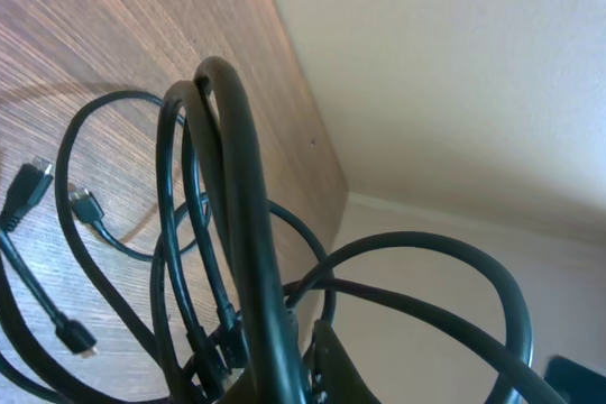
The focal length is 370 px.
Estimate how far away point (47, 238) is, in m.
0.233
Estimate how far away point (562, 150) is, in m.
0.539
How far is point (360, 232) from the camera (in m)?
0.932
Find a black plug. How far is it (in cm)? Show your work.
Position in the image: (31, 180)
Edges: (3, 229), (45, 159)
Size in the image = √((45 - 3)² + (229 - 159)²) = 82 px
Real size ≈ 4.6 cm
Depth = focal length × real size / size in the image = 370 × 4.6 / 82 = 20.8 cm
